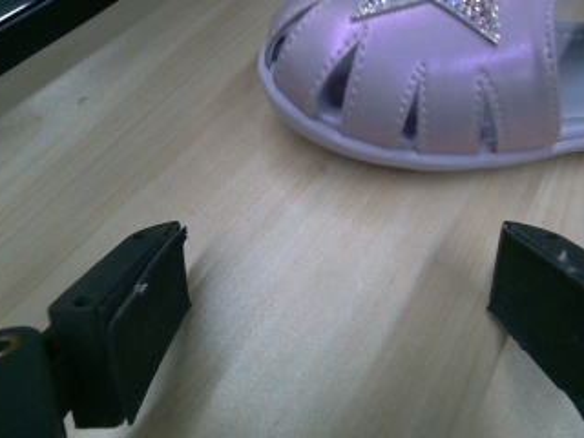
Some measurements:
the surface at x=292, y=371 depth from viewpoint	9.4 centimetres
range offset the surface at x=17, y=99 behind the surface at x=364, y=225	2.6 centimetres
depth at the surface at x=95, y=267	7.1 centimetres
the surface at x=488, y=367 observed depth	9.3 centimetres
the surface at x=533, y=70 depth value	9.7 centimetres
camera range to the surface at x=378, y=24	9.7 centimetres
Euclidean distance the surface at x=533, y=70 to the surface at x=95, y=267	10.9 centimetres
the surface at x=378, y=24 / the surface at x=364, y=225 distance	5.2 centimetres
